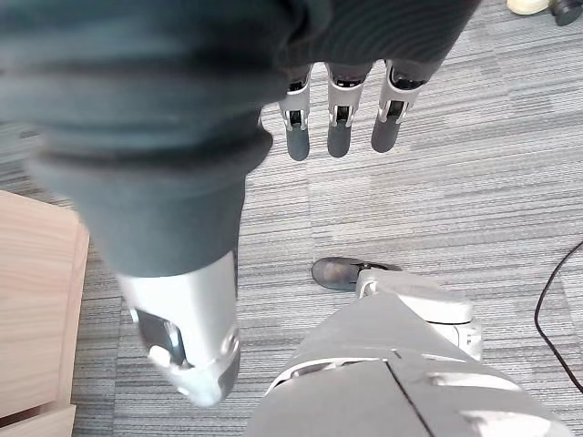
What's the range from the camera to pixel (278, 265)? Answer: 0.608 m
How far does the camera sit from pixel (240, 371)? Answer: 0.586 m
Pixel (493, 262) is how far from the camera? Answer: 0.544 m
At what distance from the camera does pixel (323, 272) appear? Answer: 0.551 m
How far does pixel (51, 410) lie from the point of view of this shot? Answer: 0.601 m
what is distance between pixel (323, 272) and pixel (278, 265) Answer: 0.105 m
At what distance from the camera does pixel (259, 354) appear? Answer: 0.583 m
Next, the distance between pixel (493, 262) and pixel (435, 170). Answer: 0.206 m
